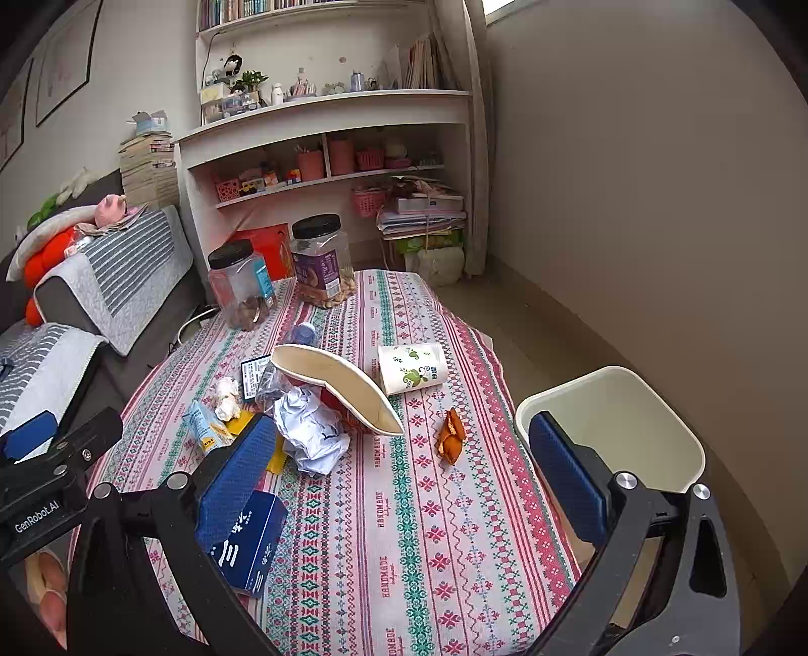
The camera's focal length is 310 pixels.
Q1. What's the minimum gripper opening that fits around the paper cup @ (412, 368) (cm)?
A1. Approximately 5.9 centimetres.

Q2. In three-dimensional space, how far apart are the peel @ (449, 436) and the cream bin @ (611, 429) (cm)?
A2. Somewhere around 31.5 centimetres.

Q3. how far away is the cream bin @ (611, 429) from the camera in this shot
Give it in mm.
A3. About 417 millimetres from the camera.

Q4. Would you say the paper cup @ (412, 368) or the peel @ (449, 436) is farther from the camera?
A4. I'd go with the paper cup.

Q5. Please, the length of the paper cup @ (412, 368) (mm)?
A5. About 84 millimetres.

